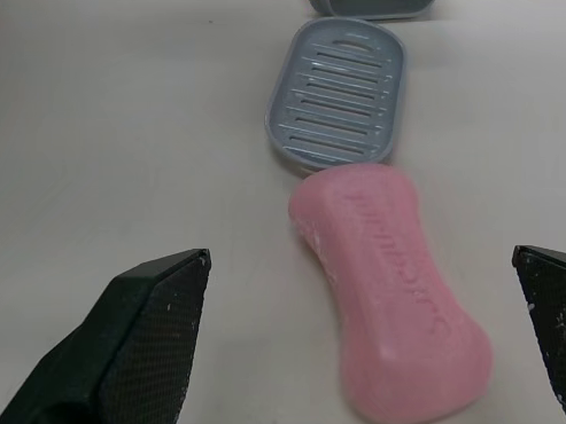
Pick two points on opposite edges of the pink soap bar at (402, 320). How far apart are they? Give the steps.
Real span ≈ 8.8 cm
Edges: (354, 165), (433, 420)
Apparent span = √((433 − 354)² + (420 − 165)²) = 267 px
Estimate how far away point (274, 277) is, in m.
0.158
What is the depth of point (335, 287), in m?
0.146
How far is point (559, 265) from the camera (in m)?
0.085
